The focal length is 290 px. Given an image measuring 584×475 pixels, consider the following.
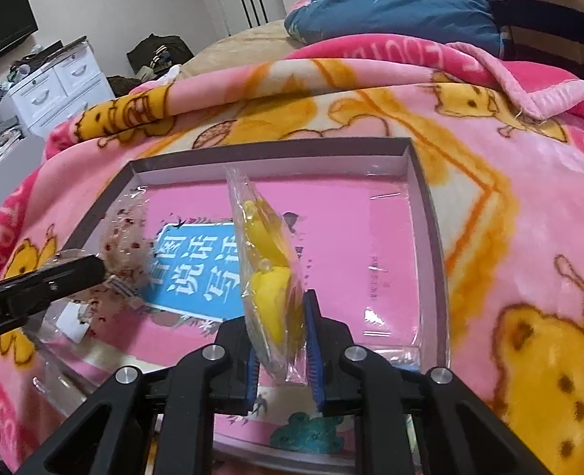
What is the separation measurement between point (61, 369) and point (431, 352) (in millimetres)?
276

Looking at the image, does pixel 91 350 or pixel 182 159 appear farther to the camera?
pixel 182 159

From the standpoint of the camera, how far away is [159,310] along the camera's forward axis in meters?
0.189

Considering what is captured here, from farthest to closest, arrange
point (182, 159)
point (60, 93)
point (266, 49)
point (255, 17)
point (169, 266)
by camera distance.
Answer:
point (255, 17)
point (60, 93)
point (266, 49)
point (182, 159)
point (169, 266)

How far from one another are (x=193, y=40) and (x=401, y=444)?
3.187 metres

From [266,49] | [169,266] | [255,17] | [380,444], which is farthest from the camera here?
[255,17]

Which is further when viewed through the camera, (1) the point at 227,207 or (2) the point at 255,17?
(2) the point at 255,17

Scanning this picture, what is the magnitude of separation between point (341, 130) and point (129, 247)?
0.247 m

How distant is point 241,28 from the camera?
8.352ft

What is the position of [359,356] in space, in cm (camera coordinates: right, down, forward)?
(1.9, 3.3, 7.4)

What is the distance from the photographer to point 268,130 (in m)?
0.334

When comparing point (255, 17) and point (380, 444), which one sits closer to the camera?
point (380, 444)

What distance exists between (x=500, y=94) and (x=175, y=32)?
2791mm

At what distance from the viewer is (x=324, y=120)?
323mm

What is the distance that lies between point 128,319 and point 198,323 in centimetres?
6.5

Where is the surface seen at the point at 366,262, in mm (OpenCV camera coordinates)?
(51, 17, 187)

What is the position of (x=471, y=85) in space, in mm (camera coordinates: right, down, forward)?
(249, -205, 290)

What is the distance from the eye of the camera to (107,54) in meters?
1.384

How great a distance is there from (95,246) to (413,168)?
0.311 meters

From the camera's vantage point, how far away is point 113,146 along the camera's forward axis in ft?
1.268

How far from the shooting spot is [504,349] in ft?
0.415

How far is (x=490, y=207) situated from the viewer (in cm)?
19.1

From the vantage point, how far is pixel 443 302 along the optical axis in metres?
0.123
